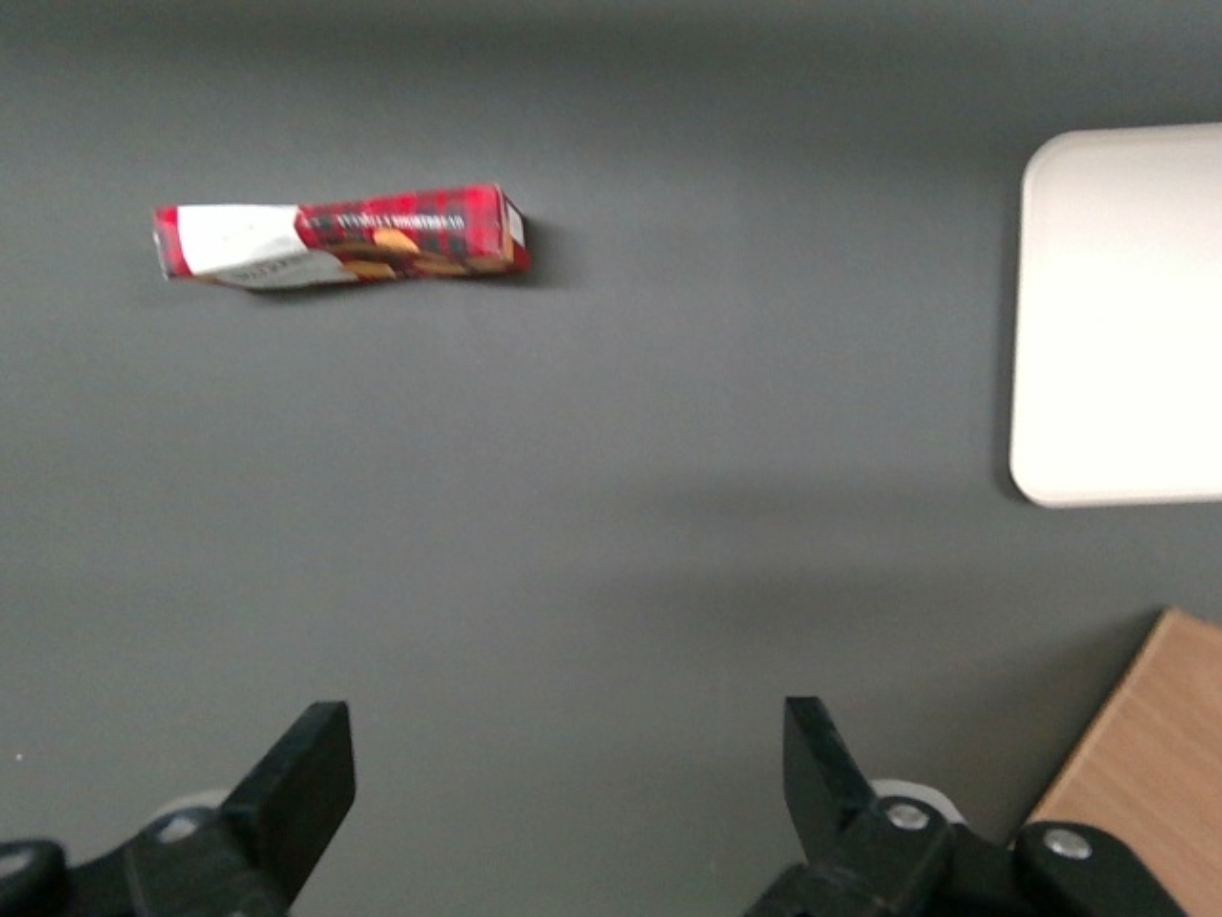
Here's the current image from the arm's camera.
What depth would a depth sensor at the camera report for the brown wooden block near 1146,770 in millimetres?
536 mm.
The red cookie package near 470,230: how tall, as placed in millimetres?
105 mm.
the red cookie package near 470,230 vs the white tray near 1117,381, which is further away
The white tray.
